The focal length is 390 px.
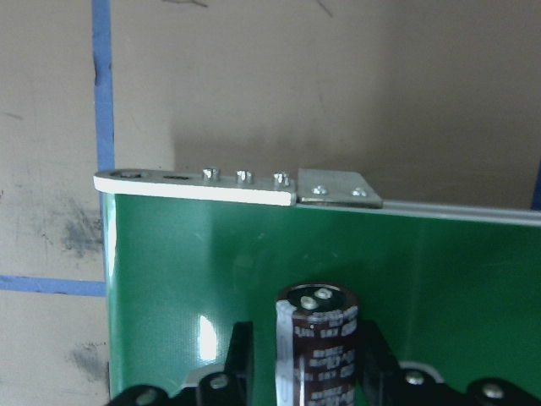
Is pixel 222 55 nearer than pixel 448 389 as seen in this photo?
No

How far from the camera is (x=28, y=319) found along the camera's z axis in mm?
252

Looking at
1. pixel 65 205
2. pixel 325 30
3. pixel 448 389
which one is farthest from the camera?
pixel 65 205

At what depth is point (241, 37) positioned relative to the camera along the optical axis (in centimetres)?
20.6

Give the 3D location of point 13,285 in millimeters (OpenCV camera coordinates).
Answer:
(-165, 53, 247)

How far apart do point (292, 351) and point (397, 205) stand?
0.247 feet

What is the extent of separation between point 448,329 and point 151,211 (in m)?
0.131

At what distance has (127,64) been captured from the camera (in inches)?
8.36

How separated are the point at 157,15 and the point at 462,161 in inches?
7.11

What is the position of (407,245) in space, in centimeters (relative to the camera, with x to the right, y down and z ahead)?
(5.3, 1.7, 15.5)

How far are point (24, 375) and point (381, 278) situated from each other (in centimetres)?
25.1

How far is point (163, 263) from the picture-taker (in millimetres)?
163

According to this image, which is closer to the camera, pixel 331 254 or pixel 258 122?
pixel 331 254

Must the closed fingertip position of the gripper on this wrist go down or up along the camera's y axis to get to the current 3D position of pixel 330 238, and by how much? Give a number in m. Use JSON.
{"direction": "up", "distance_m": 0.044}

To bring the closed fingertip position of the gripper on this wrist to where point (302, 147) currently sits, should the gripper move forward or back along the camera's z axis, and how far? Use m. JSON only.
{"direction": "forward", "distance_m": 0.055}

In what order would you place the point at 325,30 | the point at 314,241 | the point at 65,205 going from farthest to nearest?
the point at 65,205
the point at 325,30
the point at 314,241

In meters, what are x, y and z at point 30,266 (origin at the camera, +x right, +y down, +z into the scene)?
(-0.152, 0.040, 0.243)

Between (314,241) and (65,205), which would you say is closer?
(314,241)

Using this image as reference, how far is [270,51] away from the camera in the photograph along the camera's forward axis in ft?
0.676

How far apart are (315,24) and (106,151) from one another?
0.442ft

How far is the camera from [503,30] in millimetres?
196

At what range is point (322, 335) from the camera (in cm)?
13.4

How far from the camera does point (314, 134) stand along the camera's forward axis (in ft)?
0.702

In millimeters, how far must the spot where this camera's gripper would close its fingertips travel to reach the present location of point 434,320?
55

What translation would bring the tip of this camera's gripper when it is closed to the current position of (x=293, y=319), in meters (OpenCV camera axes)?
(-0.005, -0.018, -0.025)

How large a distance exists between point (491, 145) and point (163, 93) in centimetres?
17.9

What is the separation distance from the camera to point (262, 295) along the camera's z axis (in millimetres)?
163
